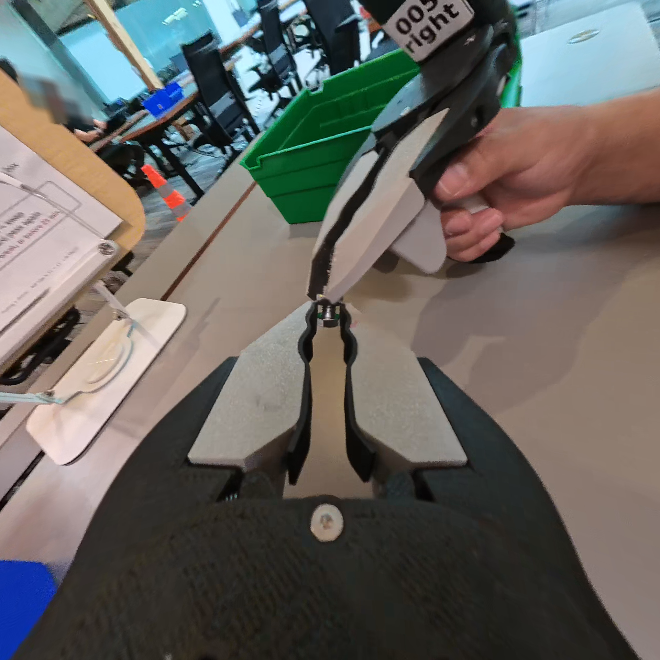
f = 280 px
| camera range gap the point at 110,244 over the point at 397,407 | 7.9 in. |
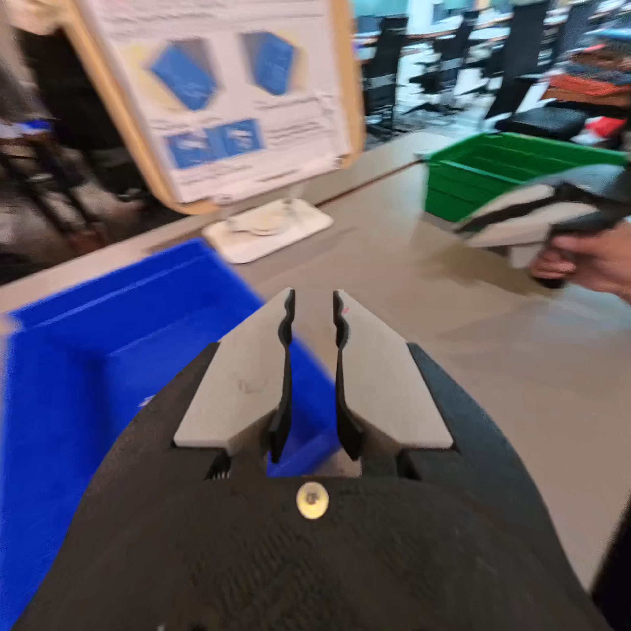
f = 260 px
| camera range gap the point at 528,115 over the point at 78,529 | 70.0 in. |
